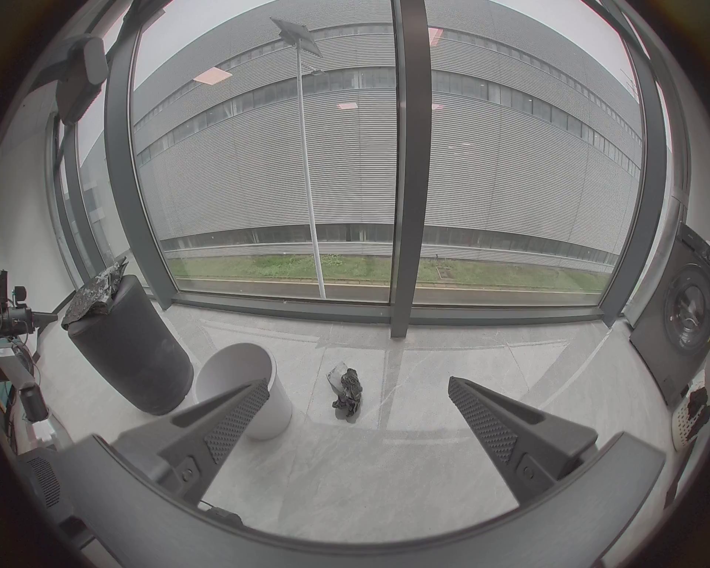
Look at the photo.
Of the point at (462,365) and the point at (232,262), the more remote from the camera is the point at (232,262).
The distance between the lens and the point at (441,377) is 61.2 centimetres.
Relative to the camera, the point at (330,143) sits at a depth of 54.7 centimetres.
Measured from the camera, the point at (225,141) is 54.6 centimetres away.
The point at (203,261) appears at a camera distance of 88.2 centimetres.
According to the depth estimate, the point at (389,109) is 46.1 centimetres from the camera.
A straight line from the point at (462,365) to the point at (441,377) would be 10.0 centimetres long.
